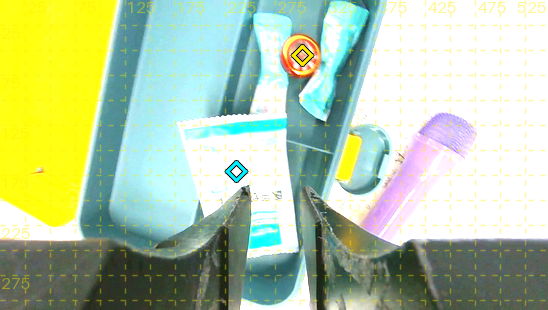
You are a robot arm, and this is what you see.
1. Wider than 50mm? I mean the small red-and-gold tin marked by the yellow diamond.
Nope.
